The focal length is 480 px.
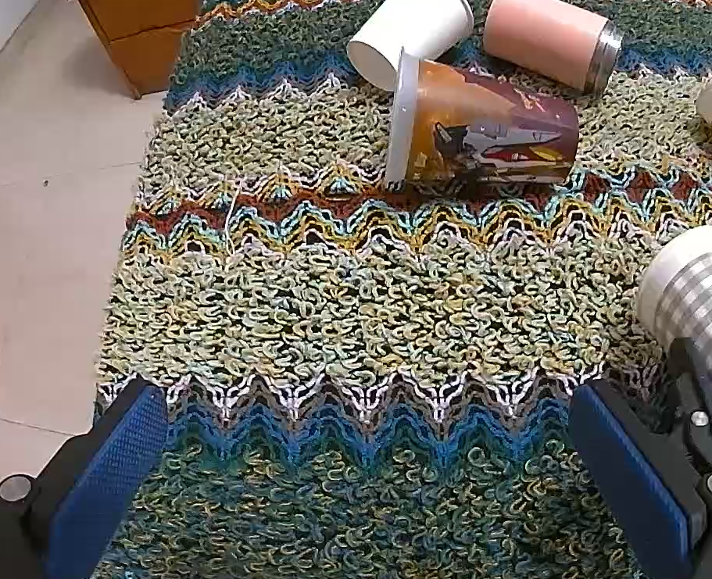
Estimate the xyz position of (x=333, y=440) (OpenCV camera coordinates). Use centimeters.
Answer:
(-1.2, 8.2, 25.4)

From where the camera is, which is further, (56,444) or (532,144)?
(56,444)

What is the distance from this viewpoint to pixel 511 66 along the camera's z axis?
350mm

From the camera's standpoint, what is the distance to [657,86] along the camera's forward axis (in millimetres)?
325

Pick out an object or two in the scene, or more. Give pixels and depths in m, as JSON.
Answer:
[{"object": "pink steel tumbler", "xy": [549, 37], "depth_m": 0.297}, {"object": "knitted cloth", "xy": [363, 350], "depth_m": 0.271}, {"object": "plain white cup", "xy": [412, 25], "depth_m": 0.309}, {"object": "orange printed cup", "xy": [480, 131], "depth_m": 0.251}]

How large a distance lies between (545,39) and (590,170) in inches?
4.15

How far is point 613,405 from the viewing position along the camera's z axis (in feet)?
0.307

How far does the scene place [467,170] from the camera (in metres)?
0.271

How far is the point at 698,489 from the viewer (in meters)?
0.065

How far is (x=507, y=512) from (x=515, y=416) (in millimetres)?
53

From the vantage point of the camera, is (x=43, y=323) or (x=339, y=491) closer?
(x=339, y=491)

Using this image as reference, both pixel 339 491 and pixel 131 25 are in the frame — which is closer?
pixel 339 491

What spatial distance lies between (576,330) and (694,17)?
407 mm

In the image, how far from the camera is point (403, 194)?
12.13 inches

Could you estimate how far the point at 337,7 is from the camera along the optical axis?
1.332ft

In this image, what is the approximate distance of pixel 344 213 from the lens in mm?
308

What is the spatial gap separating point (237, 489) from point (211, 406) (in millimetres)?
52

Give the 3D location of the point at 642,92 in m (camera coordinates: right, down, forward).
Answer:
(0.239, -0.159, 0.324)
